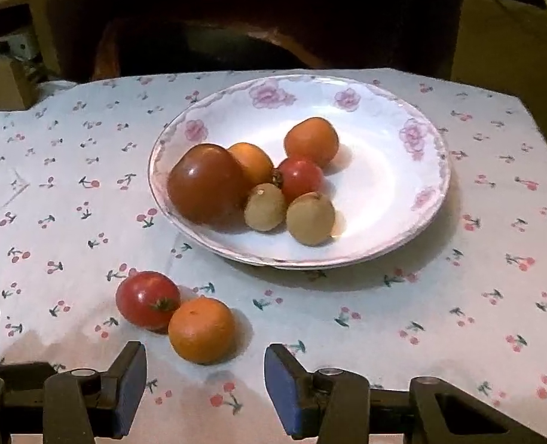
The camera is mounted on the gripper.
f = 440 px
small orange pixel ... x=201, y=328
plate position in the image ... x=396, y=232
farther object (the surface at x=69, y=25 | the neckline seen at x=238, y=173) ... not in the image
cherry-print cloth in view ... yes
